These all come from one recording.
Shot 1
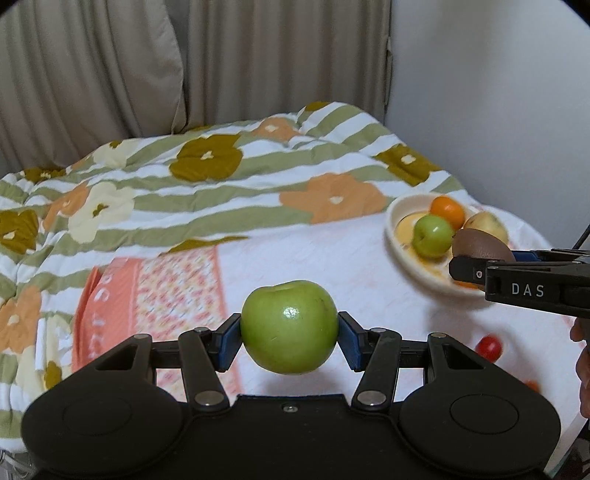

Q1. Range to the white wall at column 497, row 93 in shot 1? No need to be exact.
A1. 62 centimeters

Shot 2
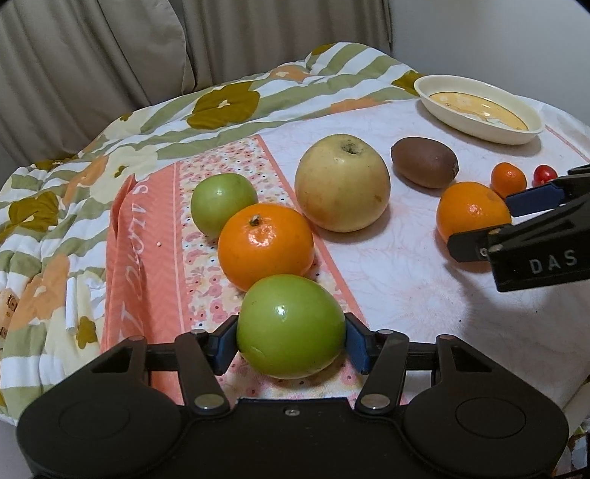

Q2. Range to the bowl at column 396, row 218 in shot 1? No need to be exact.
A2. 37 centimeters

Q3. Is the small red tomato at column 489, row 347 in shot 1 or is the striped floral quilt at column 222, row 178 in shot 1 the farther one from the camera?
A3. the striped floral quilt

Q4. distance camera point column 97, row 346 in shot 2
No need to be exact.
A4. 39 centimeters

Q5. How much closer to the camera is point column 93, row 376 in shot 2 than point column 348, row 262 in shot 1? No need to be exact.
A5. 27 centimeters

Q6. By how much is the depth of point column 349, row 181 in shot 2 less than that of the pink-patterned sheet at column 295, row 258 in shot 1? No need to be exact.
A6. 16 centimeters

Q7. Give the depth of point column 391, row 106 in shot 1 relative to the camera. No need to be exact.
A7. 124 centimeters

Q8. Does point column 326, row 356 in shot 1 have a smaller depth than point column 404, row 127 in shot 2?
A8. yes

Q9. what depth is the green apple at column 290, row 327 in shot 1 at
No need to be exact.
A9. 12 centimeters

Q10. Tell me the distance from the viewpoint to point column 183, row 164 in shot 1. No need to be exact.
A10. 85 centimeters

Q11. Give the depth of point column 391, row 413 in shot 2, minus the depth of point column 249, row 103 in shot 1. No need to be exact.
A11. -111 centimeters

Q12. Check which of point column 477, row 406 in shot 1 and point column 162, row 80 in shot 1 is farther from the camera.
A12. point column 162, row 80 in shot 1

